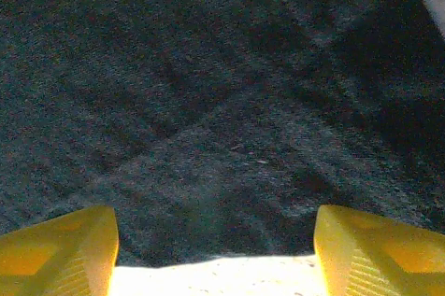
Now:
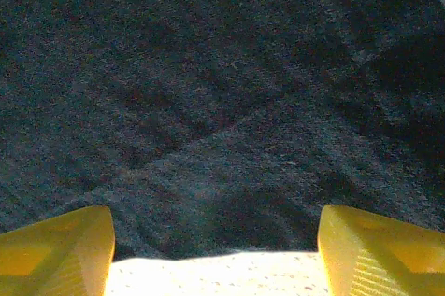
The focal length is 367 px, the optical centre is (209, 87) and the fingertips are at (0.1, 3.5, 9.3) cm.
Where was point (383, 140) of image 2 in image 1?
[355, 132]
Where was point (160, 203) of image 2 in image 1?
[135, 208]
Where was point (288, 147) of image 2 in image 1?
[255, 144]
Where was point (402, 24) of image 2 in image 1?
out of view
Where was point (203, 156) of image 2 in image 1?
[171, 157]
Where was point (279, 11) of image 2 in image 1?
out of view
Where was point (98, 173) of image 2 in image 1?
[71, 179]
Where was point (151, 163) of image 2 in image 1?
[120, 167]
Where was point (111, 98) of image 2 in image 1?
[72, 100]
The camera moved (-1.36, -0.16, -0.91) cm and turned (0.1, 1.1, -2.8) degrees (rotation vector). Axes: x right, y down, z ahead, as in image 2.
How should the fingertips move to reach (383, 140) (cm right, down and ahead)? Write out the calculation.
In image 1: (355, 132)
Lens distortion: small
Corrected for the turn = (355, 132) rotated by (-0.1, -1.1, 2.8) degrees = (345, 139)
Shift in x = 345 - 383 = -38 px
Pixels from centre = 345 - 209 = 136 px
Depth = (focal length * move right - pixels from centre * move ahead) / shift = (367 * (-1.36) - 136 * (-0.91)) / (-38) = (-499.12 - (-123.76)) / (-38) = -375.36 / (-38) = 9.9 cm
Right of the camera = (x - centre x) * depth / focal length = (383 - 209) * 9.9 / 367 = 4.7 cm
Down from the camera = (y - centre y) * depth / focal length = (140 - 87) * 9.9 / 367 = 1.4 cm
Offset = (right, down, depth) - fingertips = (4.7, 1.4, 9.9) - (0.1, 3.5, 9.3) = (4.6, -2.1, 0.6) cm
If I closed now, would that point be between the fingertips? maybe
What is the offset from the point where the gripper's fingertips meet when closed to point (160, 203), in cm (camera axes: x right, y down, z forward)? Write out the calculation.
In image 1: (135, 208)
Lens distortion: small
Corrected for the turn = (135, 208) rotated by (-0.1, -1.1, 2.8) degrees = (122, 205)
Shift in x = 122 - 160 = -38 px
Pixels from centre = 122 - 209 = -87 px
Depth = (focal length * move right - pixels from centre * move ahead) / shift = (367 * (-1.36) - (-87) * (-0.91)) / (-38) = (-499.12 - 79.17) / (-38) = -578.29 / (-38) = 15.2 cm
Right of the camera = (x - centre x) * depth / focal length = (160 - 209) * 15.2 / 367 = -2.0 cm
Down from the camera = (y - centre y) * depth / focal length = (203 - 87) * 15.2 / 367 = 4.8 cm
Offset = (right, down, depth) - fingertips = (-2.0, 4.8, 15.2) - (0.1, 3.5, 9.3) = (-2.1, 1.3, 5.9) cm
If I closed now, would that point be between the fingertips? no
